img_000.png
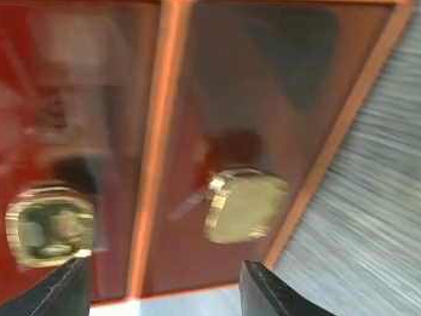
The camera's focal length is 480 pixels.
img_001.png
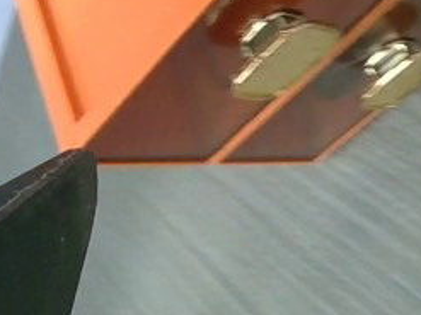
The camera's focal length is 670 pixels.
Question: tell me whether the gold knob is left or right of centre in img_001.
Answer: Right

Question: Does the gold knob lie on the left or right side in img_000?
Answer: Left

